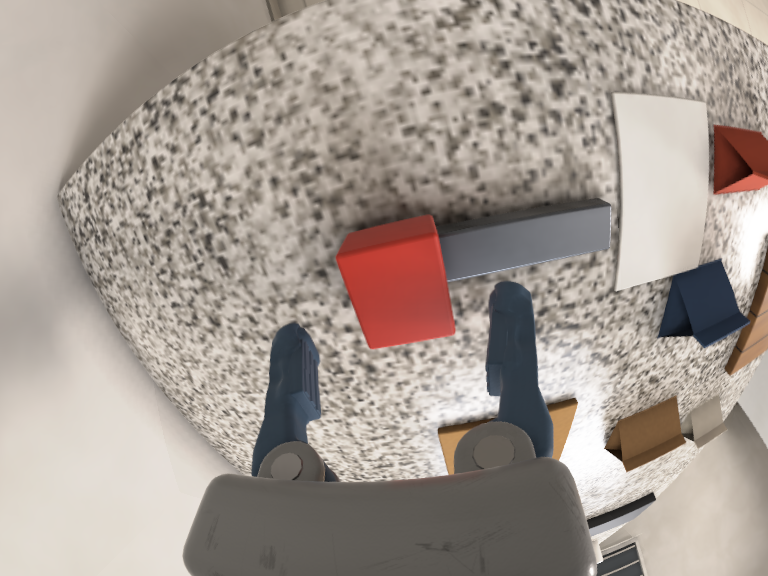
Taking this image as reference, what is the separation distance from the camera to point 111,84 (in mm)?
188

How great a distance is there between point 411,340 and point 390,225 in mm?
51

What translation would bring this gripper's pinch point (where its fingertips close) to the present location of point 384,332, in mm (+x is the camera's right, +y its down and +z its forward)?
(-6, 4, 7)

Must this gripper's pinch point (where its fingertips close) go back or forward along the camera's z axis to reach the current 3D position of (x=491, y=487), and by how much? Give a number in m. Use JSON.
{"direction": "back", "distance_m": 0.085}

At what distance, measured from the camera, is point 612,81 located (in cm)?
9.8

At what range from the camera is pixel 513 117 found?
0.117 meters

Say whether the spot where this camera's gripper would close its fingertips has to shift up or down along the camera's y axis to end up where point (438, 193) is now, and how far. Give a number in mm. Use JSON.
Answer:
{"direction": "up", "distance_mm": 60}

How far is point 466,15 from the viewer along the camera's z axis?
9.4cm

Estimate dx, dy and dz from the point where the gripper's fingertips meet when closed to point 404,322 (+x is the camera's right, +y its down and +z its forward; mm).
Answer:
(3, -1, 4)

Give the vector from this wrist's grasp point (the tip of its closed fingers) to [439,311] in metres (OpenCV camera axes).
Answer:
(0.017, -0.005, 0.000)

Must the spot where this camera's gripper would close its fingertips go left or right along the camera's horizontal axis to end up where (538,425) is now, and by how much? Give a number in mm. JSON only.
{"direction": "right", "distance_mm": 30}

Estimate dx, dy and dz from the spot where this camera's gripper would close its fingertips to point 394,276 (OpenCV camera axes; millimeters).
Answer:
(-2, -19, -7)

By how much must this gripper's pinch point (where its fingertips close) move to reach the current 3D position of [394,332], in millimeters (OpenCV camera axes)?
(-1, 4, 6)

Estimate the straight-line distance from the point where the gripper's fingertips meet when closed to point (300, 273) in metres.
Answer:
0.072

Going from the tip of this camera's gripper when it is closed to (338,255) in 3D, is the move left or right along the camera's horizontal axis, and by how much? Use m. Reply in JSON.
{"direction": "left", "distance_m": 0.023}

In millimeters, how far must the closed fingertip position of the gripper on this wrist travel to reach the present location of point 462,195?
70

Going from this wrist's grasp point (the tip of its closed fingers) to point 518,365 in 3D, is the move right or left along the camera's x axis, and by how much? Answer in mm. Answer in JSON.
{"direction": "right", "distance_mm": 31}

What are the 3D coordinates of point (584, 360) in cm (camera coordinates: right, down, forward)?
(14.8, 5.4, 18.5)

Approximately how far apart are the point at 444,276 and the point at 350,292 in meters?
0.038

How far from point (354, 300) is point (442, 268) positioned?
0.123 ft
